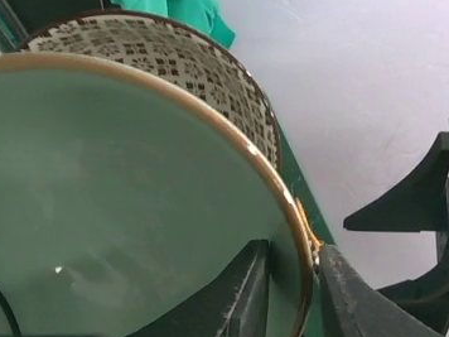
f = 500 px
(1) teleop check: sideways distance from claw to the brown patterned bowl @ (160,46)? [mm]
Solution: Left: 44 mm.
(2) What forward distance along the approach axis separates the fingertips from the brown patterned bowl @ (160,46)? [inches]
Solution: 2.4 in.
